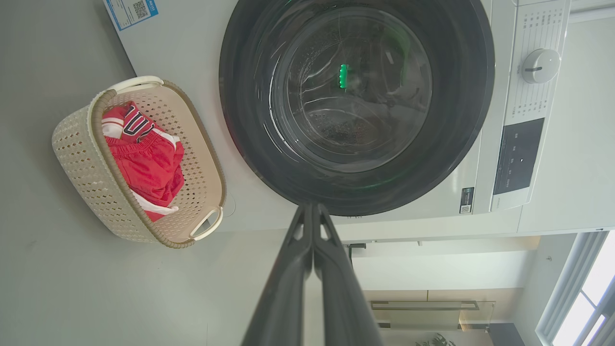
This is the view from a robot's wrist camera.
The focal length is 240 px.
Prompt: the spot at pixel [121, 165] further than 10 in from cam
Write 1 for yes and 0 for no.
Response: 1

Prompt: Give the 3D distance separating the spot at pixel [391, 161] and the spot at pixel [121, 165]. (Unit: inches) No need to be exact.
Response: 19 in

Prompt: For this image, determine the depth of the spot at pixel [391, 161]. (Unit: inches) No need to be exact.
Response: Around 19 in.

